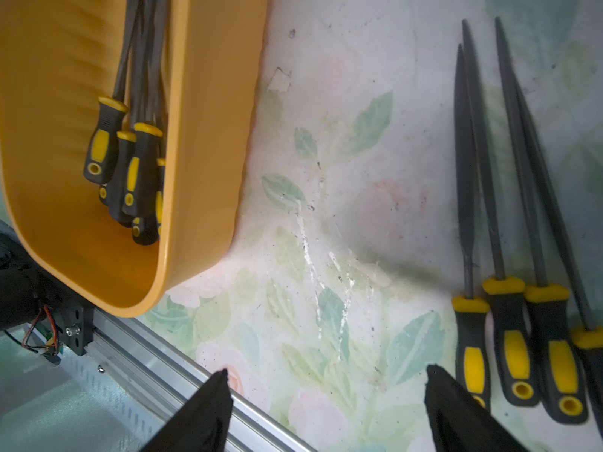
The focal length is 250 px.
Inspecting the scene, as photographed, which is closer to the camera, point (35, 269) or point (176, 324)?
point (176, 324)

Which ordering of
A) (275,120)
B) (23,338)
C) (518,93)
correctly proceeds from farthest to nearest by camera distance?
(23,338) > (275,120) > (518,93)

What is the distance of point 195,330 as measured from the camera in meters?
0.228

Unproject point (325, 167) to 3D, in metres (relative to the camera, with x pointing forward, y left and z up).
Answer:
(0.155, -0.016, 0.033)

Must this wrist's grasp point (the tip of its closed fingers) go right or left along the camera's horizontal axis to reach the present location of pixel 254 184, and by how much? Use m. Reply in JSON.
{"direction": "left", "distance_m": 0.039}

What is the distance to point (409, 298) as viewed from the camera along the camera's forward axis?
0.144 metres

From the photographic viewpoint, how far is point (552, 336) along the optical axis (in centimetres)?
10.8

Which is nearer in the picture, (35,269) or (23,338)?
(35,269)

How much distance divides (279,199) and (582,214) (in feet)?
0.515

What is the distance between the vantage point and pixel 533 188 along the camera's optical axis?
0.113 metres

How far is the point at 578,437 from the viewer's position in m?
0.117

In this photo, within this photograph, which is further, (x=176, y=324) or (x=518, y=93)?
(x=176, y=324)

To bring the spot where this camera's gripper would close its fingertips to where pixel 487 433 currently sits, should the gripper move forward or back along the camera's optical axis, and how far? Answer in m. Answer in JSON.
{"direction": "back", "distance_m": 0.035}

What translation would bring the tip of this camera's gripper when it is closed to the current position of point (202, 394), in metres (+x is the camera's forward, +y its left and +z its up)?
(-0.013, 0.038, 0.003)

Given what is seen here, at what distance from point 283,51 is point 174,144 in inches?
3.53

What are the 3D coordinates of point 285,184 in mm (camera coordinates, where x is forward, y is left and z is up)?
(168, 10, 25)

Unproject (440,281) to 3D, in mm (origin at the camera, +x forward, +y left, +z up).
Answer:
(136, -78, -29)

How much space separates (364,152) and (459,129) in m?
0.048

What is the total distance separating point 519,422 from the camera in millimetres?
128

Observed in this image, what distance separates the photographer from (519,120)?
112 mm

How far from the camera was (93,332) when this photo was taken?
30.2cm

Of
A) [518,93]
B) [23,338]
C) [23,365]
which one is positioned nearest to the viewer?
[518,93]

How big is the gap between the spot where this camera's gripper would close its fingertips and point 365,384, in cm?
9.0

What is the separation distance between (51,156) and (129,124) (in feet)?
0.189

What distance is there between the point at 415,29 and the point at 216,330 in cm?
23.4

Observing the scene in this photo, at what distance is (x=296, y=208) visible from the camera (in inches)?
6.60

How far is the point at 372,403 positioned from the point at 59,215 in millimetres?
264
